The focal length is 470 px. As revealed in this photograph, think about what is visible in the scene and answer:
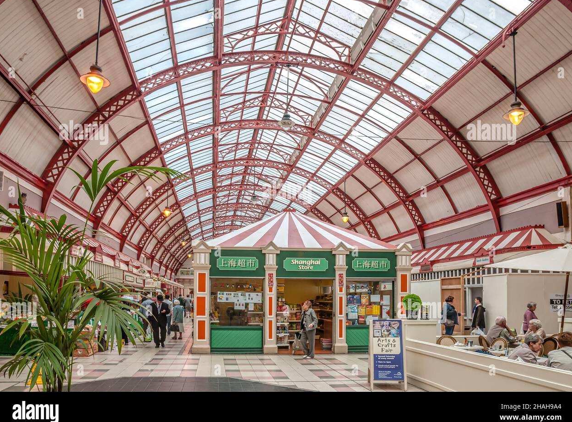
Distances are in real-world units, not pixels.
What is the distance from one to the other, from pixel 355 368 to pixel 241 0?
37.0ft

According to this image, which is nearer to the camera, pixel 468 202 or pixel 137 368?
pixel 137 368

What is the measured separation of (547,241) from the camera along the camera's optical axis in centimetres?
1446

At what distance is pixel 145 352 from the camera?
1303cm

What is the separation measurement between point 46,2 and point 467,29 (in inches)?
434

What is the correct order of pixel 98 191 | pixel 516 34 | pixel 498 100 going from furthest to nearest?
pixel 498 100, pixel 516 34, pixel 98 191

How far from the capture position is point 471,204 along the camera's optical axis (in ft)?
67.3

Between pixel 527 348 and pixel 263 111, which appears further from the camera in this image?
pixel 263 111

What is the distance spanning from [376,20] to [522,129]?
6.01 meters

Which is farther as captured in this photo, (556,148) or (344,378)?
(556,148)

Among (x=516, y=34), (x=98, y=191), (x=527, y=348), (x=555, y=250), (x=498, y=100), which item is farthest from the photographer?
(x=498, y=100)

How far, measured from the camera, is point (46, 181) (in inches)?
614

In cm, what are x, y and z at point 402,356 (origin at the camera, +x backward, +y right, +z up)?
(-834, 208, -259)

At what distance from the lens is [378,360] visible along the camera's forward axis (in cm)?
827

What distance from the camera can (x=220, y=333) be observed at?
13079mm

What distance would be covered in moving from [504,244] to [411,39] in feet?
24.2

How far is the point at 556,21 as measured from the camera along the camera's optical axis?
11.7m

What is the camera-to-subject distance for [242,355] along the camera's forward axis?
1272 centimetres

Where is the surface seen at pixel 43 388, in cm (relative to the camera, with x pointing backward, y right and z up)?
(-411, -212, -155)

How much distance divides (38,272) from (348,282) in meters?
10.8

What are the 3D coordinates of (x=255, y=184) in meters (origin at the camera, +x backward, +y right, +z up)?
(-35.61, -2.34, 2.01)

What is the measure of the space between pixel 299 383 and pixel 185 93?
1404cm

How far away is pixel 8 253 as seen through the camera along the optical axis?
4.67 meters
